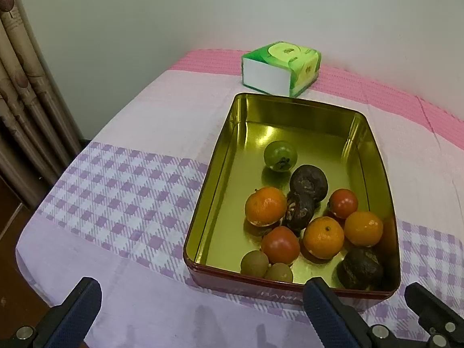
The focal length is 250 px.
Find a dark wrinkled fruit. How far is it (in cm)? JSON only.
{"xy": [363, 267], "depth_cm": 17.3}
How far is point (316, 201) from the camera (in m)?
0.232
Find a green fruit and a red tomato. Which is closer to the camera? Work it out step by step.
Green fruit: at (280, 155), depth ≈ 25.2 cm
Red tomato: at (280, 244), depth ≈ 19.8 cm
Compare the depths: 19.8 < 25.2
Closer to the camera: red tomato
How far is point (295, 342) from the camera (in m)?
0.173
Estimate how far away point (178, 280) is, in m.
0.218
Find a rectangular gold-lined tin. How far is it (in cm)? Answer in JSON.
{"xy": [228, 160], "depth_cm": 28.9}
